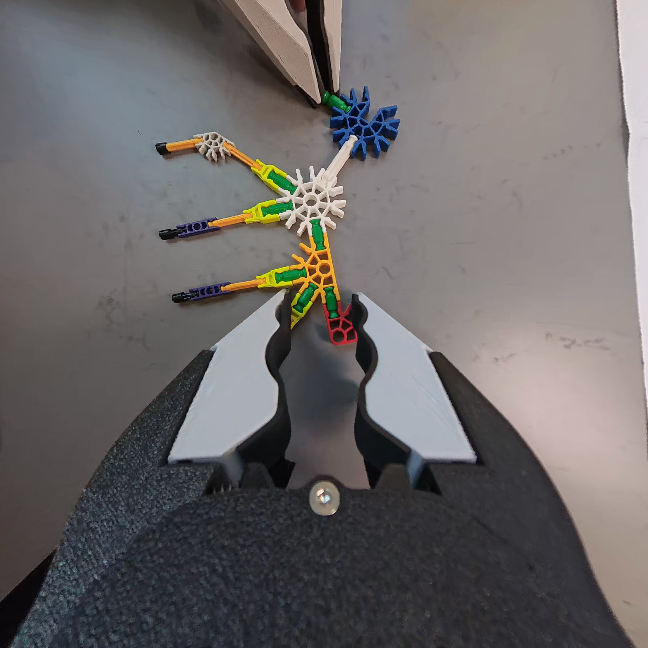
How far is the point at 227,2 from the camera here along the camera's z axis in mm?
116

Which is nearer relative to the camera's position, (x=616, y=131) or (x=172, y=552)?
(x=172, y=552)

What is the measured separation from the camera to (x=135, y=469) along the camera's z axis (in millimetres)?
60

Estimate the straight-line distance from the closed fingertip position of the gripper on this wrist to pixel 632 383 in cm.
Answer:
18.3

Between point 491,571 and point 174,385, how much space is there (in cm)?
8.4

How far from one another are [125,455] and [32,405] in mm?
150

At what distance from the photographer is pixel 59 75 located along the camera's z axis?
0.505 feet

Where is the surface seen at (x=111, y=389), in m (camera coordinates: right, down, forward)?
(-0.120, 0.037, 0.154)

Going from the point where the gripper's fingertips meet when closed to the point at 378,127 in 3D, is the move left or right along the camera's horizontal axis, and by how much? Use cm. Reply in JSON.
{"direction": "right", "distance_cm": 3.0}

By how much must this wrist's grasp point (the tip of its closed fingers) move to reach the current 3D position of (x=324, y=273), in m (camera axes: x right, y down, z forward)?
(0.000, -0.014, 0.001)

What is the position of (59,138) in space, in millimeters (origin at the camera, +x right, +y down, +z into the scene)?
(-149, -105, 154)

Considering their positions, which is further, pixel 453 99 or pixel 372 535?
pixel 453 99

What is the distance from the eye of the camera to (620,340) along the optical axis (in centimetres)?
15.5

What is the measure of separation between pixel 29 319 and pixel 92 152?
0.101 m

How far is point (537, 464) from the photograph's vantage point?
6.2 centimetres

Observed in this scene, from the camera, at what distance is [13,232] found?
0.154 metres

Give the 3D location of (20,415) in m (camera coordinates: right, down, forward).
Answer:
(-0.171, 0.052, 0.153)

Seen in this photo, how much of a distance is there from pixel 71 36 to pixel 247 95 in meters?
0.104

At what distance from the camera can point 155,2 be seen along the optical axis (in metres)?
0.154

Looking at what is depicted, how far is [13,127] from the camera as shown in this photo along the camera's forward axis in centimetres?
15.4

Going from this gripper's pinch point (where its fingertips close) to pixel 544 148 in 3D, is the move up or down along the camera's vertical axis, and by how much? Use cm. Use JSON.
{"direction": "up", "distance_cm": 8.6}

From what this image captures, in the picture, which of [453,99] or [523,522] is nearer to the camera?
[523,522]

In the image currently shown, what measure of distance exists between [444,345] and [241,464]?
128 millimetres

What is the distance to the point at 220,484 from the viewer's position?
6.1cm

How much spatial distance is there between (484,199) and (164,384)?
0.210m
